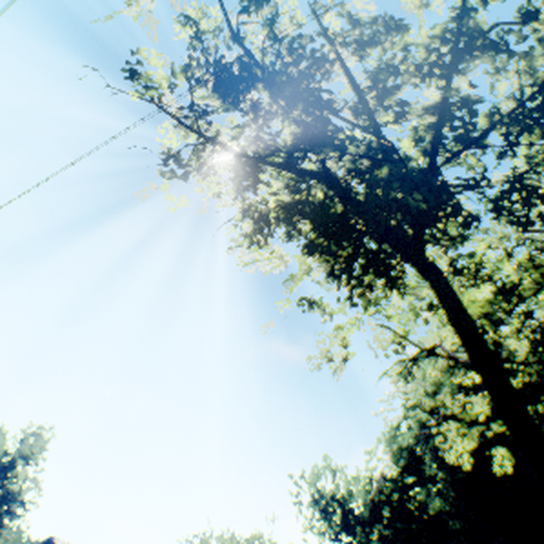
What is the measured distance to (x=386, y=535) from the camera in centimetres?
3523

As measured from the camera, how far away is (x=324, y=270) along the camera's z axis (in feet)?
48.4

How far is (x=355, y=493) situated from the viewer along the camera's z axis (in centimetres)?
3439

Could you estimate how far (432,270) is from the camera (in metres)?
11.6

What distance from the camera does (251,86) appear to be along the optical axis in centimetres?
1325

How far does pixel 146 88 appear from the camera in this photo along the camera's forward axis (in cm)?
1218

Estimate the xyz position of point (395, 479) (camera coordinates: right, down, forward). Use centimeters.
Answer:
(640, 1049, 3537)

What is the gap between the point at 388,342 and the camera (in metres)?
16.1

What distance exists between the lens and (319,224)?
14157mm

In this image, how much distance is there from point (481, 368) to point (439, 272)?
7.97ft

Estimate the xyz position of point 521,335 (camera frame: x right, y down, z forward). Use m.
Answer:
(6.24, 1.33, 16.21)

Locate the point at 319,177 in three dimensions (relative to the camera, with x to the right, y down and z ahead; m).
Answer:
(1.04, -2.29, 13.24)

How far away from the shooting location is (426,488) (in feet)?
110
